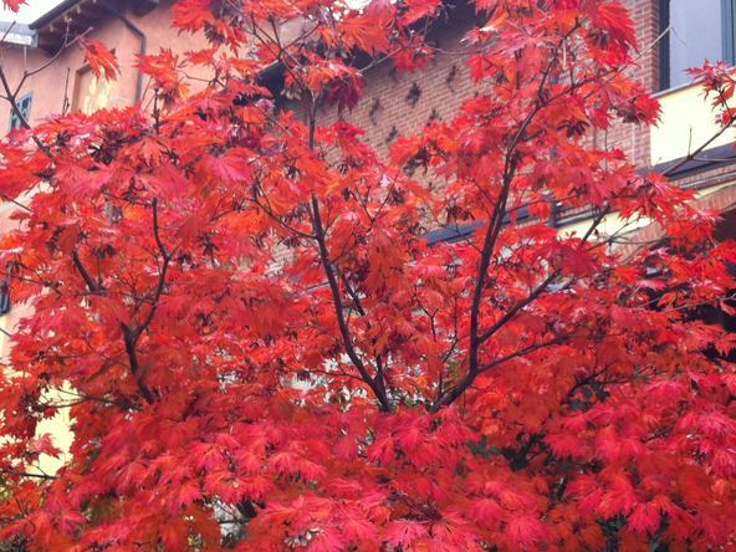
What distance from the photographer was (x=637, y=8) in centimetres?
1156

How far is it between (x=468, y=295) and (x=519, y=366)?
0.69 m

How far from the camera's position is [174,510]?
13.3 ft

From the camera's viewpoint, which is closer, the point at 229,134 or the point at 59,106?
the point at 229,134

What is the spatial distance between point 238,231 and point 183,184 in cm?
50

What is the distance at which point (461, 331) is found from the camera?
568cm

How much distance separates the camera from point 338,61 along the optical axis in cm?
532

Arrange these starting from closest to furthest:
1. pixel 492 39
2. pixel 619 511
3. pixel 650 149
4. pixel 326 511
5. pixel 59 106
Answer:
pixel 326 511 → pixel 619 511 → pixel 492 39 → pixel 650 149 → pixel 59 106

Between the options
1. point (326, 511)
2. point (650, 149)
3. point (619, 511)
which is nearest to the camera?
point (326, 511)

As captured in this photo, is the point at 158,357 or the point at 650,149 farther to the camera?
the point at 650,149

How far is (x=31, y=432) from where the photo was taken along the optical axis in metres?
5.67

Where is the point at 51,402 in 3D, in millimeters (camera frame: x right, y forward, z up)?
(-1644, 5663, -660)

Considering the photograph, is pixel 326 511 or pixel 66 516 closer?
pixel 326 511

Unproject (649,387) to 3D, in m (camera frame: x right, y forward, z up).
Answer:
(1.27, 4.69, -0.50)

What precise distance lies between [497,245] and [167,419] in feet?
6.59

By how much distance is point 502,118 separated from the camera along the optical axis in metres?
4.52

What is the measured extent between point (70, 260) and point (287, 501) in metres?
1.58

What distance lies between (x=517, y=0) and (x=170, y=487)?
2477 mm

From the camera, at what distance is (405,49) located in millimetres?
5537

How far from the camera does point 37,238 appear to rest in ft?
15.2

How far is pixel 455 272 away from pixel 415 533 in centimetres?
239

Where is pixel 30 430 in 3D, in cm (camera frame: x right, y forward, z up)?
(-176, 568, -81)

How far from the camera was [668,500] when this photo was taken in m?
4.25
